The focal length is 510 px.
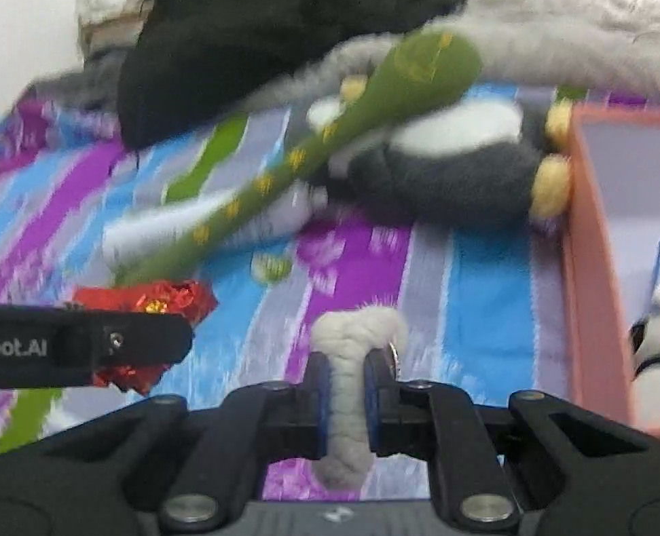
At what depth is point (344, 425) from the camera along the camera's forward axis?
0.123 metres

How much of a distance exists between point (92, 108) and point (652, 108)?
38.15 inches

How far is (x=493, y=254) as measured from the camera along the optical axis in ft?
1.484

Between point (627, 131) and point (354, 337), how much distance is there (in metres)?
0.409

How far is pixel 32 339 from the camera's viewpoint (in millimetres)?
105

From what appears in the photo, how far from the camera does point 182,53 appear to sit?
660 millimetres

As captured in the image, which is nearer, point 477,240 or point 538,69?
point 477,240

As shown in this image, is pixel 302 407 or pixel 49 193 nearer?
pixel 302 407

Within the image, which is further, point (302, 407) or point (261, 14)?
point (261, 14)

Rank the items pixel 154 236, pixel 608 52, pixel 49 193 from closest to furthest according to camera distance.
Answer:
pixel 154 236 → pixel 608 52 → pixel 49 193

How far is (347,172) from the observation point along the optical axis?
1.612 feet

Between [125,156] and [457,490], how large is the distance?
2.511ft

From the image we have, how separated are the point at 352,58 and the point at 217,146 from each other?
22.7cm

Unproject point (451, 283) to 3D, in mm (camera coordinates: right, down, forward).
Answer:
(108, 15, 441)

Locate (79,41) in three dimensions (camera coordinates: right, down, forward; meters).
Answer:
(-1.021, -0.904, 1.712)

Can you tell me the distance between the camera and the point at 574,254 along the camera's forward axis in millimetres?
369

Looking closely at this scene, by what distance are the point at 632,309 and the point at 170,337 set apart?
1.224 feet

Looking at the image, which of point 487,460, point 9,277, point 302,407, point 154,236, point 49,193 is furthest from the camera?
point 49,193

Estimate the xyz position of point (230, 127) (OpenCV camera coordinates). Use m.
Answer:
(-0.147, -0.206, 0.713)

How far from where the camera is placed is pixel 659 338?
28.0 centimetres

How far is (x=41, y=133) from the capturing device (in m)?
0.812

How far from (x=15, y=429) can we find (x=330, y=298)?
304mm

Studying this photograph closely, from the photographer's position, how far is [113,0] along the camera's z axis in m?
1.632
